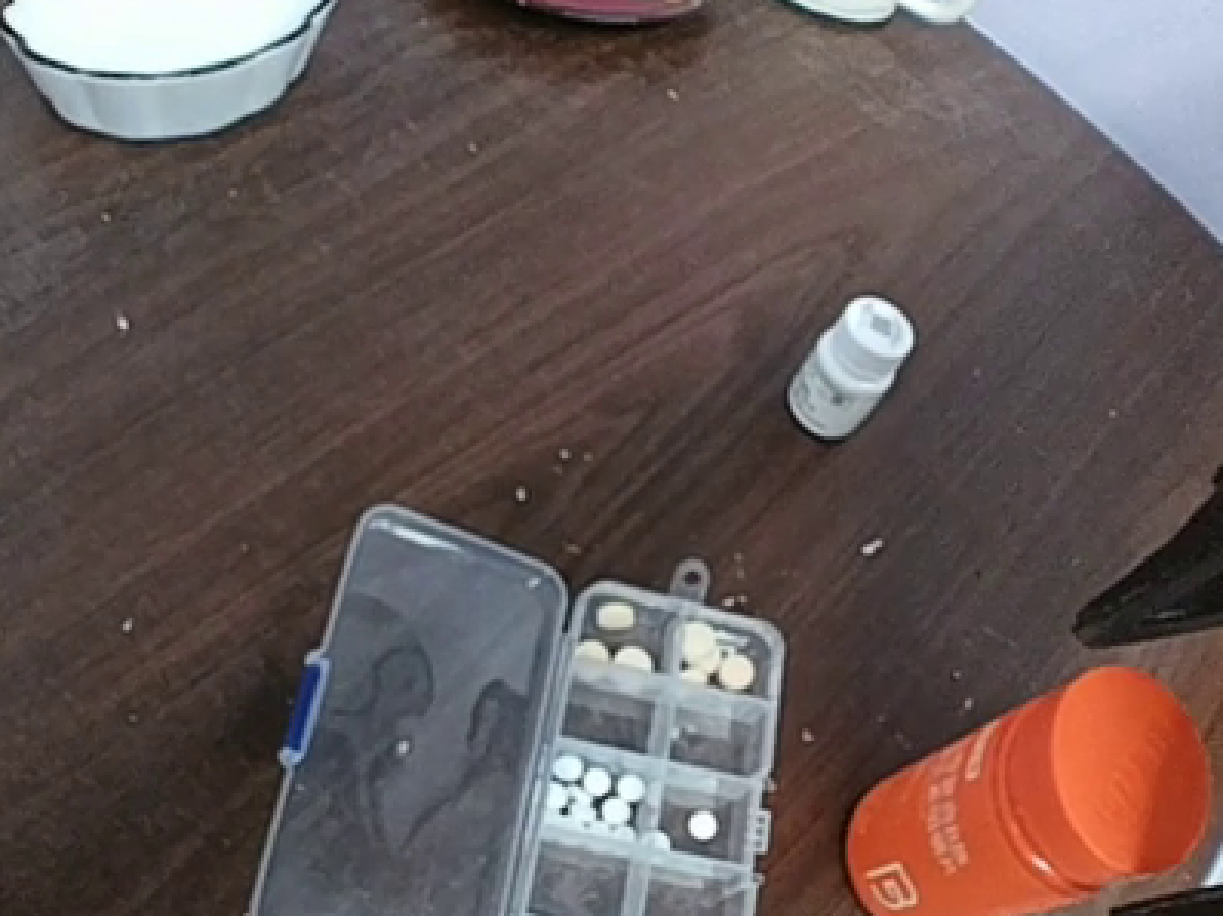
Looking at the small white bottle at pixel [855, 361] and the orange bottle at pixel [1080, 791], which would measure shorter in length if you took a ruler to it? small white bottle
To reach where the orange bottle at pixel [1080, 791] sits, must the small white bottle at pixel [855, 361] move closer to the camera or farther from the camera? closer
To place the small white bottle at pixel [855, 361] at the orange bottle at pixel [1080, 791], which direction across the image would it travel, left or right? right
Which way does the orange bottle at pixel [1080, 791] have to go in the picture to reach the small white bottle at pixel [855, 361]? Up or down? up
